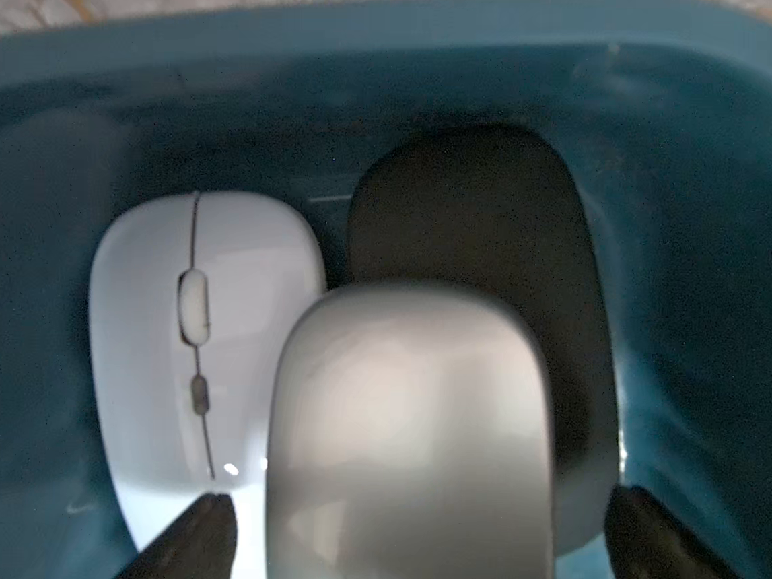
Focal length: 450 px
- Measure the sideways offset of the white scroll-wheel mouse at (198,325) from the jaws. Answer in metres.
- About 0.05 metres to the left, I think.
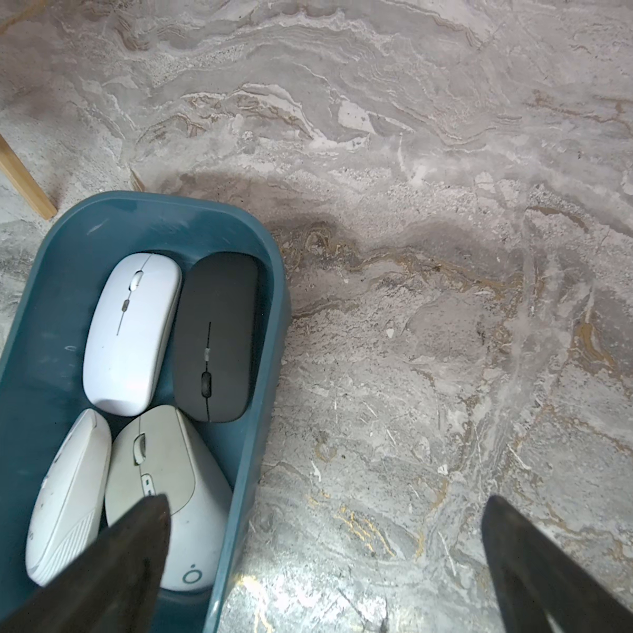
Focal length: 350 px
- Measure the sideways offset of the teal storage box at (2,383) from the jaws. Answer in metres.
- About 0.19 metres to the left, I think.
